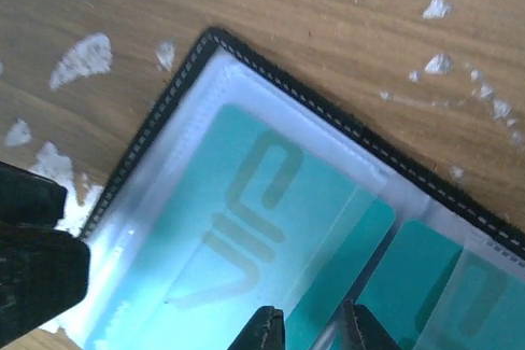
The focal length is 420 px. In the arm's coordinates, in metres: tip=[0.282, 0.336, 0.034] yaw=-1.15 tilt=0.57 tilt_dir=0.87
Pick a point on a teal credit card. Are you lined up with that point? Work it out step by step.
Teal credit card: at (261, 225)
Spot straight below the gripper: (323, 317)
Offset right in the picture ~ -0.016 m
Offset up in the picture ~ 0.023 m
Picture right, in the arm's axes = (cos(yaw), sin(yaw)) = (cos(-1.15), sin(-1.15)) = (0.408, -0.913)
Picture up, in the arm's axes = (-sin(yaw), cos(yaw)) = (0.913, 0.408)
Move = offset right * picture right + offset up * picture up = -0.016 * (0.408, -0.913) + 0.023 * (0.913, 0.408) = (0.014, 0.024) m
New position = tip + move = (0.282, 0.336) + (0.014, 0.024) = (0.296, 0.360) m
Length of the move = sqrt(0.014**2 + 0.024**2) = 0.028 m
Lined up (within 0.02 m)? 0.028 >= 0.02, so no
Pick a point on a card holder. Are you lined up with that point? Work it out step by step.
Card holder: at (252, 196)
Spot straight below the gripper: (323, 317)
Offset right in the picture ~ -0.018 m
Offset up in the picture ~ 0.031 m
Picture right, in the arm's axes = (cos(yaw), sin(yaw)) = (cos(-1.15), sin(-1.15)) = (0.408, -0.913)
Picture up, in the arm's axes = (-sin(yaw), cos(yaw)) = (0.913, 0.408)
Move = offset right * picture right + offset up * picture up = -0.018 * (0.408, -0.913) + 0.031 * (0.913, 0.408) = (0.021, 0.029) m
New position = tip + move = (0.282, 0.336) + (0.021, 0.029) = (0.303, 0.365) m
Length of the move = sqrt(0.021**2 + 0.029**2) = 0.036 m
Lined up (within 0.02 m)? 0.036 >= 0.02, so no
